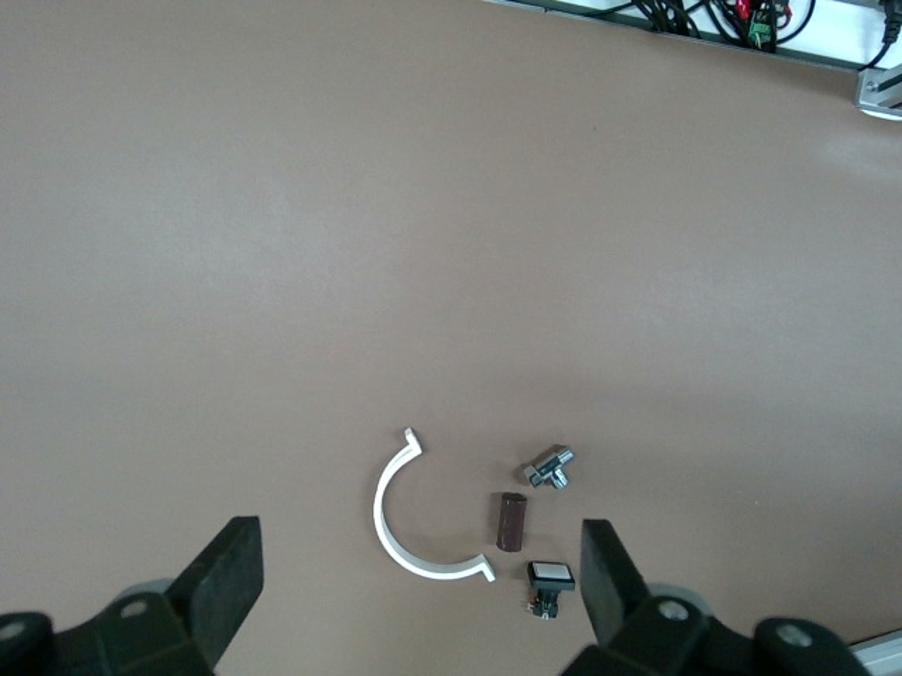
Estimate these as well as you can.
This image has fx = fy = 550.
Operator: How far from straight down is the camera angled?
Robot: 5°
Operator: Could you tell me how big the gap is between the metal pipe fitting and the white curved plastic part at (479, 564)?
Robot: 9 cm
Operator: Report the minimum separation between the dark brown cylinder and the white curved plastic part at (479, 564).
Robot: 2 cm
